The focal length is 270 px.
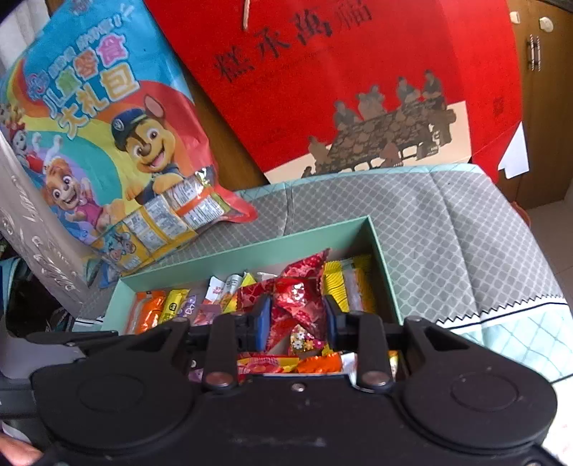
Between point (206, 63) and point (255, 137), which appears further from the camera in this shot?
point (255, 137)

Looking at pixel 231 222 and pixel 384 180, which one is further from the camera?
pixel 231 222

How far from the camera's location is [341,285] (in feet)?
0.87

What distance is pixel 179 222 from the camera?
1.341 feet

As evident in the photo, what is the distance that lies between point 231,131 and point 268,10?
7.93 inches

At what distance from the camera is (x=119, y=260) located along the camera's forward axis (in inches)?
16.73

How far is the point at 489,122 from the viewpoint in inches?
13.73

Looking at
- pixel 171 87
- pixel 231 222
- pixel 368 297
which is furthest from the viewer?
pixel 231 222

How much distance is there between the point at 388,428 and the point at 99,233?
0.51m

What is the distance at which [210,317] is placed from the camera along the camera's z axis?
11.76 inches

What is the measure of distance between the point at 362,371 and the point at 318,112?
35.9cm

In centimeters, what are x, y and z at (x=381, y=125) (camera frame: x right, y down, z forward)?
(12.7, -16.6, 36.1)

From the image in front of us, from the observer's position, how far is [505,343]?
17.8 centimetres

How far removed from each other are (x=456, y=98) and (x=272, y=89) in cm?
27.7

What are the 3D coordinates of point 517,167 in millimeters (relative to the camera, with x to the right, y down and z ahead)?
(494, -154, 425)

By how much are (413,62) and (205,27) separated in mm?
282

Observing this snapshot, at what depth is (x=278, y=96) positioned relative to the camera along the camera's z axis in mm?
332

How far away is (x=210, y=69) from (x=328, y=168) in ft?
0.78

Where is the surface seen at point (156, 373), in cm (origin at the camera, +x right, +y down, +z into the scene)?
(-3.4, 3.4, 5.3)

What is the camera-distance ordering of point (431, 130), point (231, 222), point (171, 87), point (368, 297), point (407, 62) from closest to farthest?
point (368, 297), point (407, 62), point (171, 87), point (431, 130), point (231, 222)

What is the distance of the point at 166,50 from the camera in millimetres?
278

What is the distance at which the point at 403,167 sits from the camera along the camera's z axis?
1.295 feet

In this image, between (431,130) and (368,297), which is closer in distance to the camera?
(368,297)
